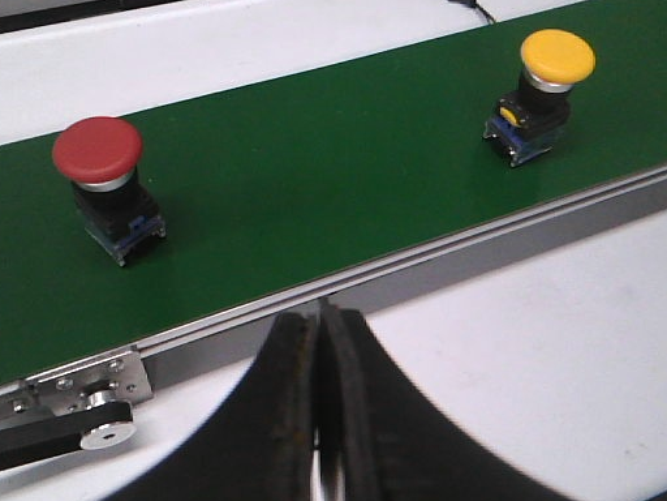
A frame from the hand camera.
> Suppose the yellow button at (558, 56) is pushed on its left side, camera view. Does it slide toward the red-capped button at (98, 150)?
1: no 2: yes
1: no
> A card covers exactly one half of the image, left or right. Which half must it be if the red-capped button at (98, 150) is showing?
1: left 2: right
2: right
